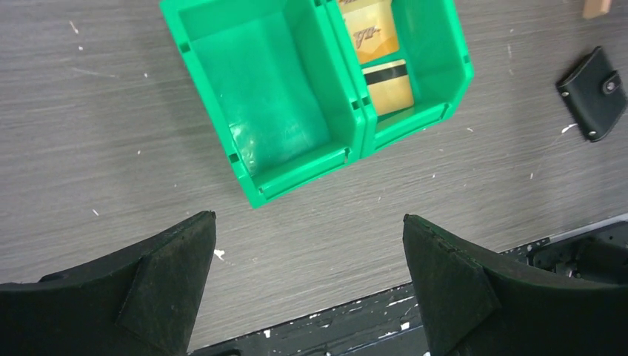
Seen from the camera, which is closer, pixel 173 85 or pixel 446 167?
pixel 173 85

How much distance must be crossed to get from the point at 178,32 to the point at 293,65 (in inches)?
5.03

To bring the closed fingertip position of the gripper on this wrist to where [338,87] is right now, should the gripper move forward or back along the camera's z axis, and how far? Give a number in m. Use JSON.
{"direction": "forward", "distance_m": 0.130}

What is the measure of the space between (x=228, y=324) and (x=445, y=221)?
0.950 ft

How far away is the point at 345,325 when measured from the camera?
0.388 meters

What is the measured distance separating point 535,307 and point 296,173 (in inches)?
9.92

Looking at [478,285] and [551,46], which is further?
[551,46]

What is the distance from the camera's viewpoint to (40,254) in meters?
0.292

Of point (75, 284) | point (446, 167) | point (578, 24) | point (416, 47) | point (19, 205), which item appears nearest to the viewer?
point (75, 284)

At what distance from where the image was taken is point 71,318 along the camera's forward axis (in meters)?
0.061

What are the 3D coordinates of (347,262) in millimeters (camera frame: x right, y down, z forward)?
(40, 97, 379)

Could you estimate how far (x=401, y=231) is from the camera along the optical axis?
39.4 centimetres

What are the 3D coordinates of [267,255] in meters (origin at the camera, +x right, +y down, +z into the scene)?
(-0.051, 0.083, 0.352)

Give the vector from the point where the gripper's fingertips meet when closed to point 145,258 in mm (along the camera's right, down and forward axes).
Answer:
(-45, 4, -60)

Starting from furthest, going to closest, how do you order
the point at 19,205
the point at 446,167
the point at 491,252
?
the point at 446,167
the point at 19,205
the point at 491,252

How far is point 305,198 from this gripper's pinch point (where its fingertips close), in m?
0.206

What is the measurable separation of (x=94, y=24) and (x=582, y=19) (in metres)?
0.587

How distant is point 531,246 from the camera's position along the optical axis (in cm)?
45.6

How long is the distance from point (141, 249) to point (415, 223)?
100 mm

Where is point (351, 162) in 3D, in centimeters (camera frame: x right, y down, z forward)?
(3.9, -1.8, 33.0)

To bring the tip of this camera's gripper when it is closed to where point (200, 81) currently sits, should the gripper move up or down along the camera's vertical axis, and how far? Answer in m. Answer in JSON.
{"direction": "up", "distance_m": 0.093}

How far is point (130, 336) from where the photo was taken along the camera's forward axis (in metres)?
0.080

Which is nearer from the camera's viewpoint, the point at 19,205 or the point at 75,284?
the point at 75,284

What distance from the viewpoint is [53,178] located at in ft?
0.946

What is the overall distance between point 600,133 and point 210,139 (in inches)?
20.35

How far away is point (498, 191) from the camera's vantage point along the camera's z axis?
428mm

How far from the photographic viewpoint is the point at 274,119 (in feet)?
1.098
